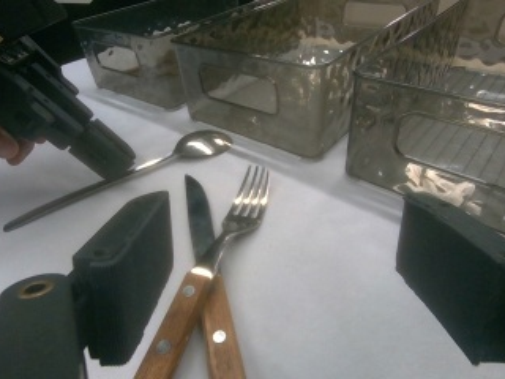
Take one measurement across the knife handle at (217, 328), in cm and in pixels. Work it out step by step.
Actual size: about 1.3 cm
Edges: (204, 331), (234, 326)
Size in the image = sqrt((234 - 204)^2 + (331 - 326)^2) = 30 px
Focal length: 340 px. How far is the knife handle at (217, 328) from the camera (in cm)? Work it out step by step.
Depth = focal length * actual size / size in the image = 340 * 1.3 / 30 = 14.7 cm
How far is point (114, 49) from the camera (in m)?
0.366
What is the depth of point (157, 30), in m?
0.484
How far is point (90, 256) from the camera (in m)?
0.065
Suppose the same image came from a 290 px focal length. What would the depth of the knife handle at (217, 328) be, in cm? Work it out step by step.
Depth = focal length * actual size / size in the image = 290 * 1.3 / 30 = 12.6 cm
